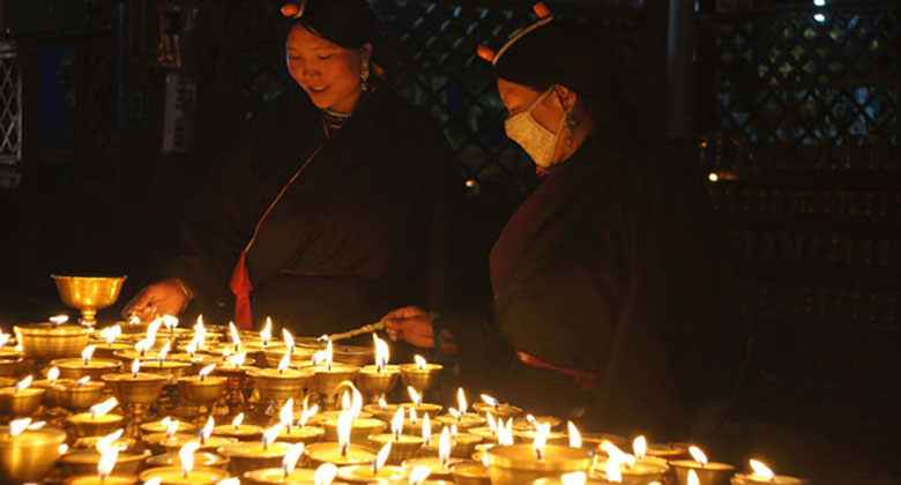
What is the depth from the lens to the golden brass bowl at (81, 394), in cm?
412.9
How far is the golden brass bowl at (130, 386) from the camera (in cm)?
416.6
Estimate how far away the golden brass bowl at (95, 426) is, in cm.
400.9
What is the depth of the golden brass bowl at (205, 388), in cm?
421.3
